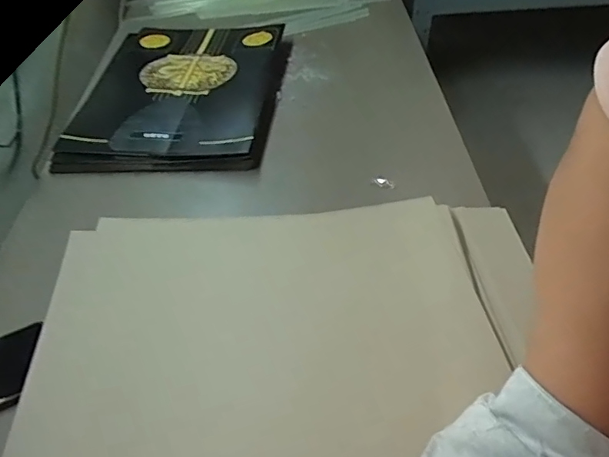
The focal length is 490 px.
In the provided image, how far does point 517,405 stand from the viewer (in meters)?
0.334

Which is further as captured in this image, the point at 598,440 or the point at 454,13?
the point at 454,13

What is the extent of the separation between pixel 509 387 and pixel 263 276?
27.0 cm

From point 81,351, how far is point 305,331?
0.785ft

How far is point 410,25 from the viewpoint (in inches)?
42.87

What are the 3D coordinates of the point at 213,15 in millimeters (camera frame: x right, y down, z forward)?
(-191, -446, 1034)

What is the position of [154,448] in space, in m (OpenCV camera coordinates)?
(-0.168, 0.247, 0.555)

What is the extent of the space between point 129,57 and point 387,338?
65.6 cm

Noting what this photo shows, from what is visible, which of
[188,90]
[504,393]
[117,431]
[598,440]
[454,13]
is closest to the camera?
[598,440]

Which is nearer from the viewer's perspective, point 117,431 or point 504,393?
point 504,393

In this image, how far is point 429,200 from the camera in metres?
0.557

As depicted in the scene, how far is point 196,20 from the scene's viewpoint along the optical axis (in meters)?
1.063

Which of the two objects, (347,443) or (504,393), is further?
(347,443)

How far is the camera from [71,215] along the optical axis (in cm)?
66.6

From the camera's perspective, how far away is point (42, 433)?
50.6 centimetres

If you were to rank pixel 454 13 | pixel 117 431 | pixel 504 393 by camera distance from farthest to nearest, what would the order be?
1. pixel 454 13
2. pixel 117 431
3. pixel 504 393

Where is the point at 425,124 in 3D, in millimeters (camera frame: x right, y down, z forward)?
(291, -251, 1185)

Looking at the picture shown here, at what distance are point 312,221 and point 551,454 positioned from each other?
30.9cm

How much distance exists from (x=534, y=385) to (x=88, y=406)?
17.35 inches

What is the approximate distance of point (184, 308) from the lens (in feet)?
1.749

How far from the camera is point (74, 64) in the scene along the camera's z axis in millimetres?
997

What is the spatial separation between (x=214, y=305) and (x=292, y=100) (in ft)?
1.386

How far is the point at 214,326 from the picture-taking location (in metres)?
0.547
